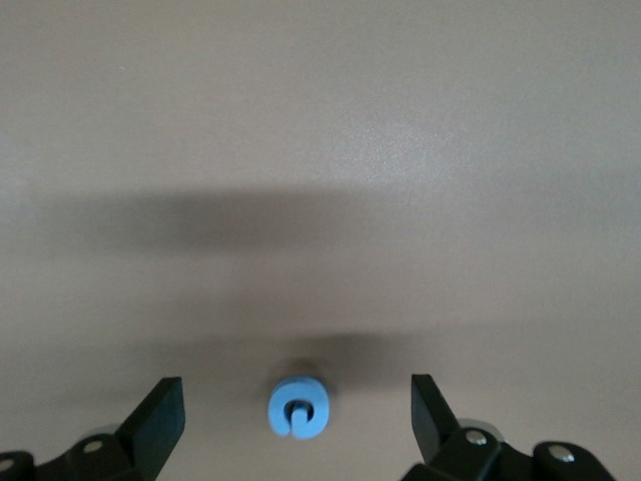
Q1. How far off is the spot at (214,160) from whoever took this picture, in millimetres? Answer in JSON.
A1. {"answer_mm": 187}

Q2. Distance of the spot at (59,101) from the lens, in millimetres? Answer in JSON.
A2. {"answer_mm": 182}

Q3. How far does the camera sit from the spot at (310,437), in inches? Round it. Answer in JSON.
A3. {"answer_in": 8}

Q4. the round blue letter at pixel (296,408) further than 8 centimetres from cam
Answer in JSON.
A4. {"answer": true}

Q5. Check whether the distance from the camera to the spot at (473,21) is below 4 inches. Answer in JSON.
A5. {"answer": false}

